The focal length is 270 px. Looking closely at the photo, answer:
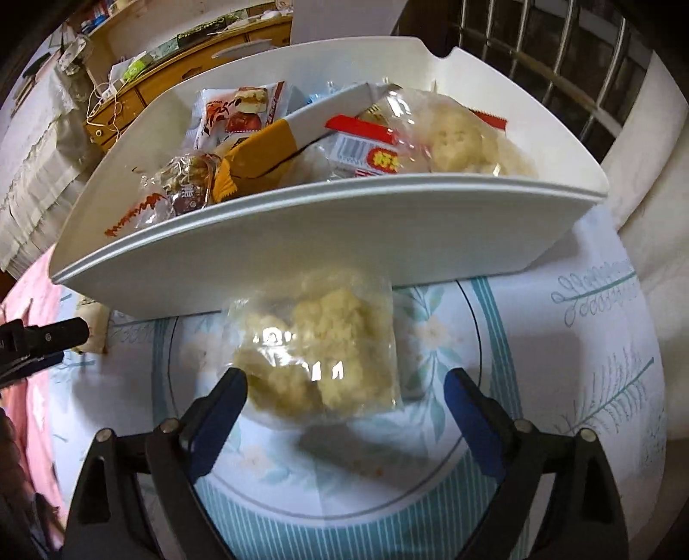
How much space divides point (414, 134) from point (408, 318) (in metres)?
0.096

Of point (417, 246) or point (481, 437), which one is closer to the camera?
point (481, 437)

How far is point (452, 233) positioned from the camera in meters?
0.096

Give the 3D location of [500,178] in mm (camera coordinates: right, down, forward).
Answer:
(50, -38, 69)

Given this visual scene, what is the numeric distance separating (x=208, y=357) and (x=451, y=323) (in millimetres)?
146

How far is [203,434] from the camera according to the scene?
0.068 m

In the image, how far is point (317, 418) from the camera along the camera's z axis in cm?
11.6

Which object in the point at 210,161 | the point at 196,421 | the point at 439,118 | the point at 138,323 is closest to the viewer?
the point at 196,421

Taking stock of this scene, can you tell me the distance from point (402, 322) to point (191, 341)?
132 millimetres

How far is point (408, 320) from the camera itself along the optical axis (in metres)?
0.144

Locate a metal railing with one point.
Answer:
[560,56]

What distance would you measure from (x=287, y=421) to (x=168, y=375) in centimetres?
9.3

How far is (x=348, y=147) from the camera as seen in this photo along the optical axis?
123 mm

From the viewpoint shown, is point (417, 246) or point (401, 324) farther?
point (401, 324)

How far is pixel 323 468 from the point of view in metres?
0.115

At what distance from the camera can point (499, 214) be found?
84 mm

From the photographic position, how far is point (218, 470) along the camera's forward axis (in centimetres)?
11.6

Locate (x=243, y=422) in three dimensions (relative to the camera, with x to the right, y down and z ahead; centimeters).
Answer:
(-5.8, 7.0, 12.7)
